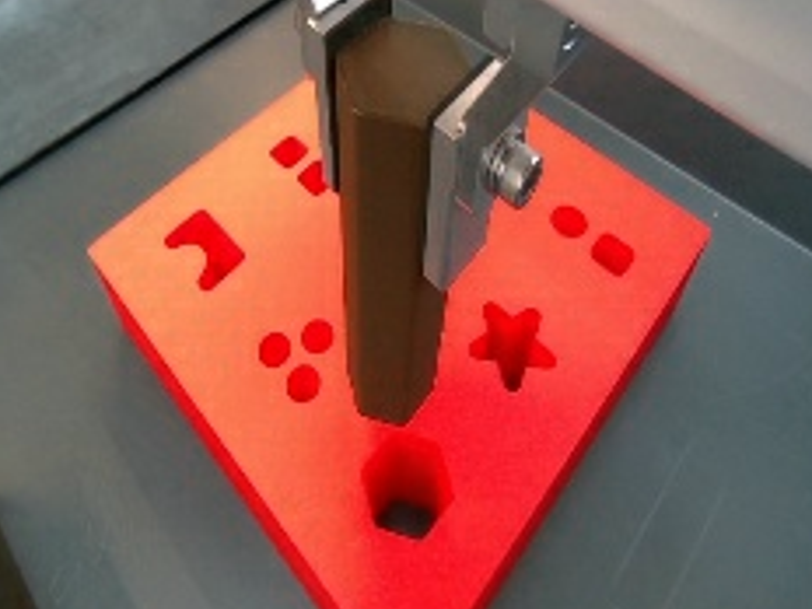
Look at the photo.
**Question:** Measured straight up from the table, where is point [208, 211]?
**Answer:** about 4.9 centimeters

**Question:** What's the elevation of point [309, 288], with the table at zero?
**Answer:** about 4.9 centimeters

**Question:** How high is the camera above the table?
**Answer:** about 25.0 centimeters

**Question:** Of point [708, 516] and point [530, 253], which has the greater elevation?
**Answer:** point [530, 253]

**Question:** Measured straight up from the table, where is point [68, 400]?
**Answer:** about 0.0 centimeters

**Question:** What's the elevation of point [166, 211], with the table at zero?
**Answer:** about 4.9 centimeters

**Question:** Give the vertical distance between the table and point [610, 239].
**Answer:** about 4.6 centimeters

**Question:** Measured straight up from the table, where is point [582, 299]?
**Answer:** about 4.9 centimeters

